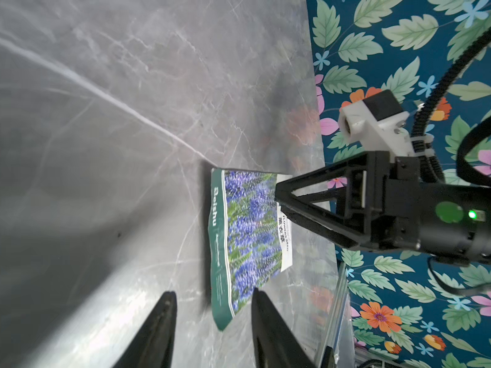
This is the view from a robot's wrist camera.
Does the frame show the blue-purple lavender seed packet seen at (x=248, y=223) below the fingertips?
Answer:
No
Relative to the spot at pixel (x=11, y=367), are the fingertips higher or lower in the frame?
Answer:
Higher
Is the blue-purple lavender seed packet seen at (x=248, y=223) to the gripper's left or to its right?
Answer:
Right
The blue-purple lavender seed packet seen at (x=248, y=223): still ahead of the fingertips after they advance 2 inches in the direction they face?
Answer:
Yes
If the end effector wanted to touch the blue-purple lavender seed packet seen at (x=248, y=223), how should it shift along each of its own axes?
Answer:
1.1 inches to the right / 1.1 inches down / 3.7 inches forward
